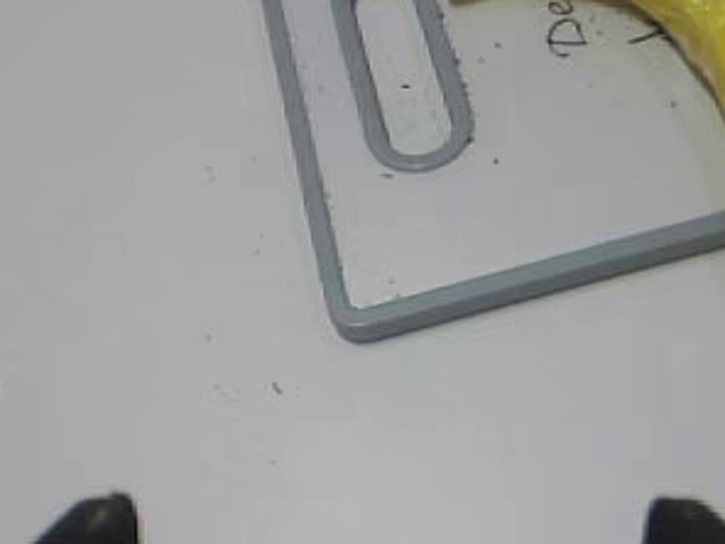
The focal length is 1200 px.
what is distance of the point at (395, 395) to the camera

15.9in

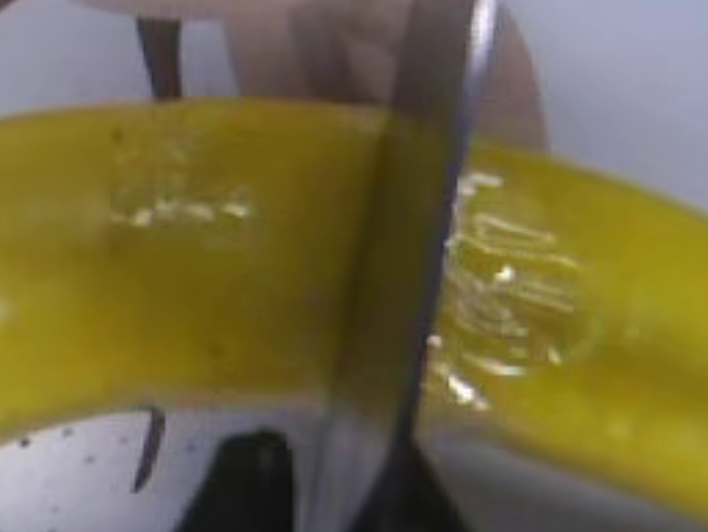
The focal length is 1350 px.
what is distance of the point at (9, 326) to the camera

4.9in

